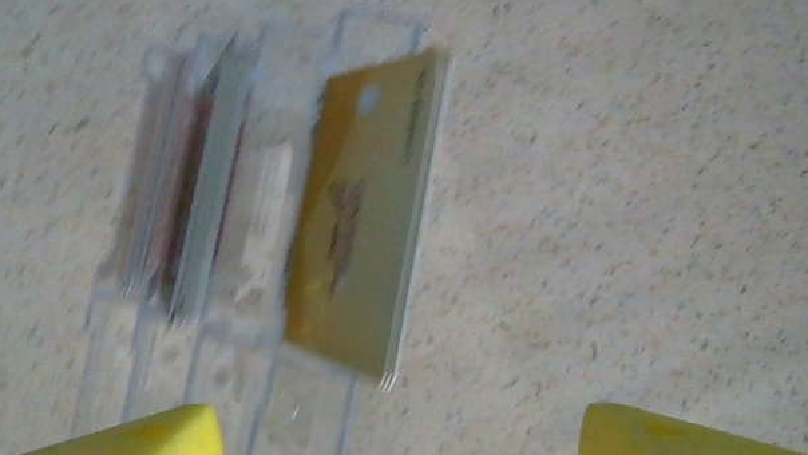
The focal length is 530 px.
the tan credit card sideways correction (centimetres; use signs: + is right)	-0.9
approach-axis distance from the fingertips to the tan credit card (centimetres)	7.3
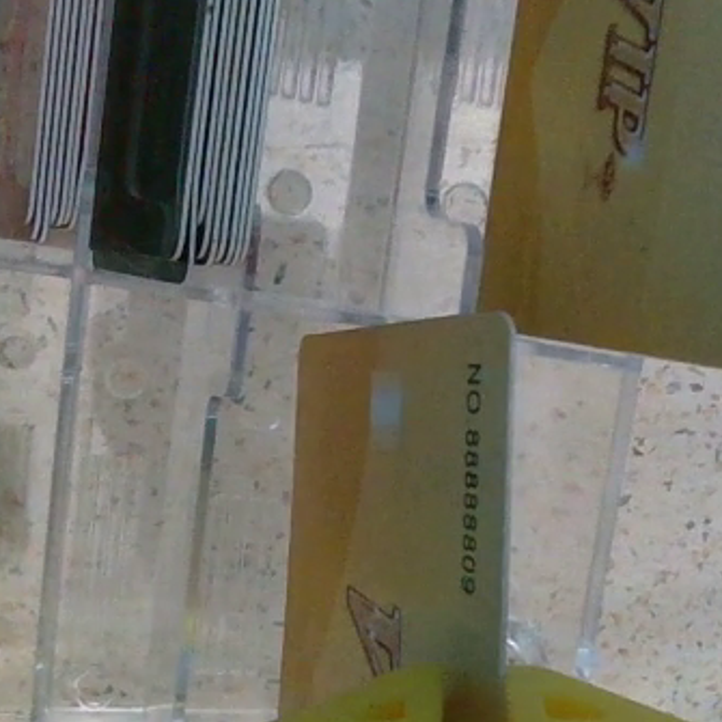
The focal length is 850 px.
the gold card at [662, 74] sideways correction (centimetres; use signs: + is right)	+2.1
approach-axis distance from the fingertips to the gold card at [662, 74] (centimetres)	3.1
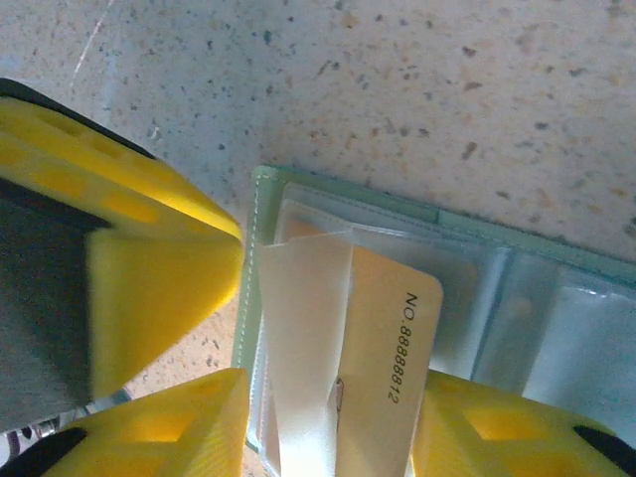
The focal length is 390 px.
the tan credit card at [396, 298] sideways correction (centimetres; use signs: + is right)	+1.4
